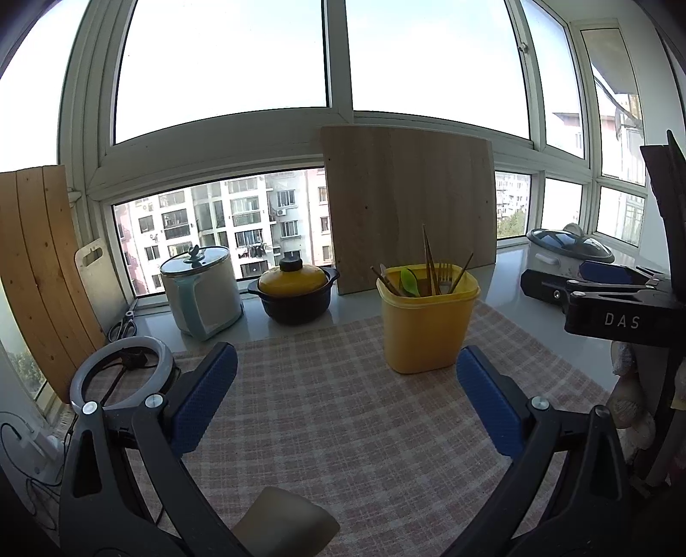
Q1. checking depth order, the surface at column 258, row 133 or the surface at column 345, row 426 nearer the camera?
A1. The surface at column 345, row 426

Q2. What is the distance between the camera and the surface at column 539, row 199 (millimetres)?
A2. 913 mm

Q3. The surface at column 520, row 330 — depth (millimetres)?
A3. 439 mm

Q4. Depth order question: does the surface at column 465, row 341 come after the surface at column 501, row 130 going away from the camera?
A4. Nope

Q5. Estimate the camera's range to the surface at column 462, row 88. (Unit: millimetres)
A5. 700 mm

